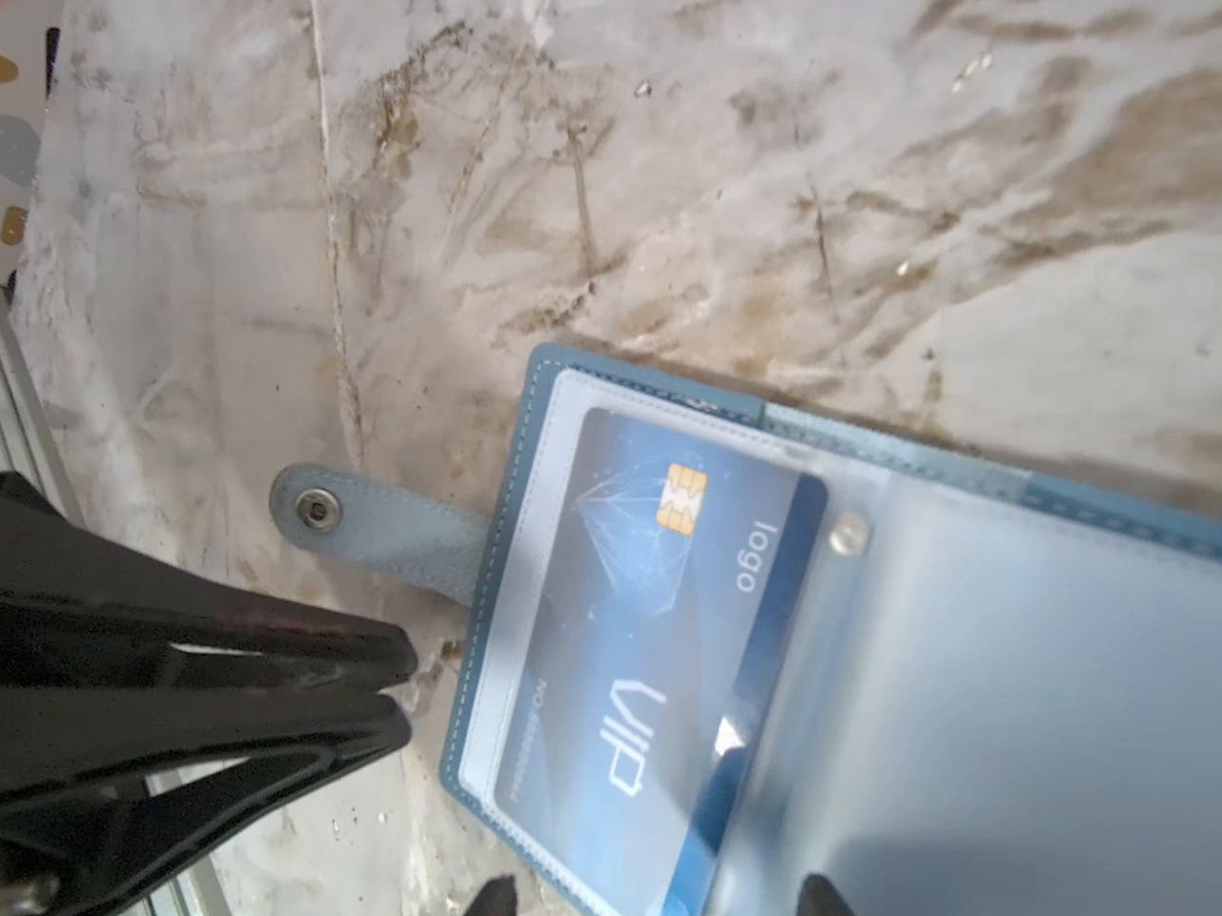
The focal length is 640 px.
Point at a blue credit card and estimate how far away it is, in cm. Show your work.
Pixel: (685, 531)
Edge pixels: (585, 884), (711, 442)
Size in pixels = sqrt((711 - 585)**2 + (884 - 442)**2) = 460 px
True size ~ 8.5 cm
Depth = focal length * true size / size in pixels = 640 * 8.5 / 460 = 11.8 cm
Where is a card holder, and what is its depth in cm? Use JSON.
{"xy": [1175, 773], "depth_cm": 7.9}
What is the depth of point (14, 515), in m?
0.108
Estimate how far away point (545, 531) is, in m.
0.136
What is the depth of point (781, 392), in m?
0.114
